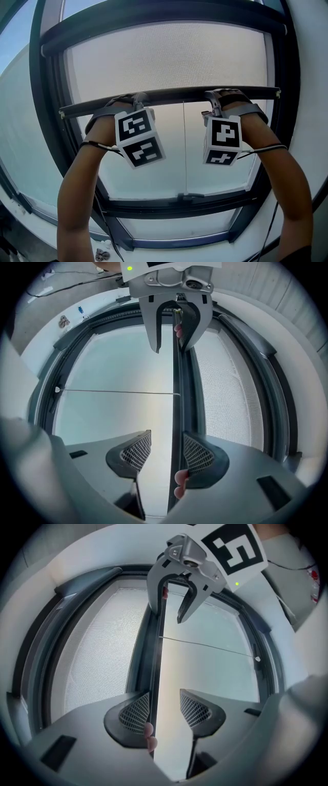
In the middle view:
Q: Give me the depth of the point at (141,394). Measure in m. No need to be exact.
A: roughly 0.20 m
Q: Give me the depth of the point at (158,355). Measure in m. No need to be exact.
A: roughly 0.25 m
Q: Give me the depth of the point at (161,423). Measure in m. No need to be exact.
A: roughly 0.18 m
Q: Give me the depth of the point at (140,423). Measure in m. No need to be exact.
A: roughly 0.17 m
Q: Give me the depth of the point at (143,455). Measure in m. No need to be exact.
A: roughly 0.08 m
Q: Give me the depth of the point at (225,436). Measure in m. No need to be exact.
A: roughly 0.16 m
